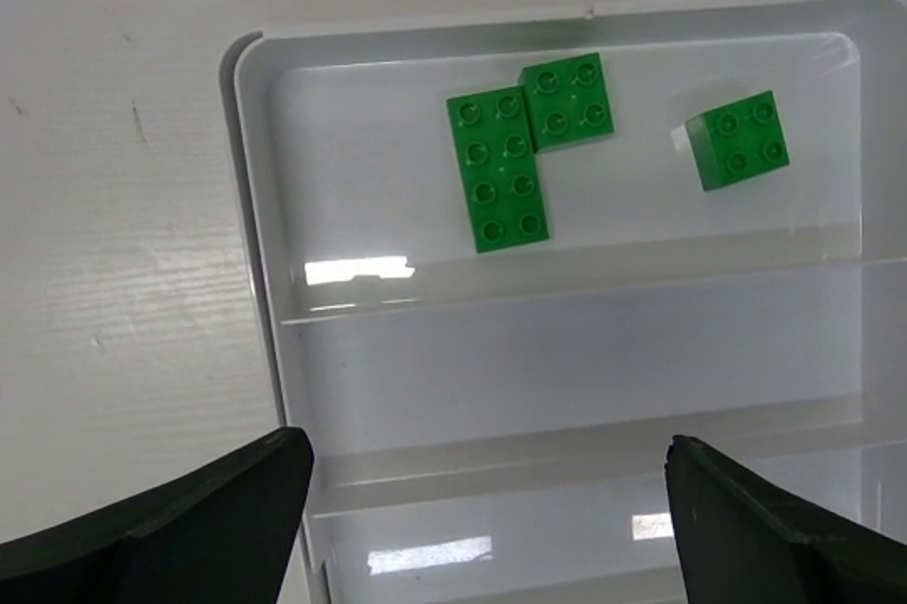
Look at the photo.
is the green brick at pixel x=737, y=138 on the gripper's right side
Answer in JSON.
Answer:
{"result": true}
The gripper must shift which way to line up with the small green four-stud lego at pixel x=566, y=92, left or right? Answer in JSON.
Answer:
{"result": "right"}
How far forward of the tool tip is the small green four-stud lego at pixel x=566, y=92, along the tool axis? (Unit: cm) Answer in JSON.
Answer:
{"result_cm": 17}
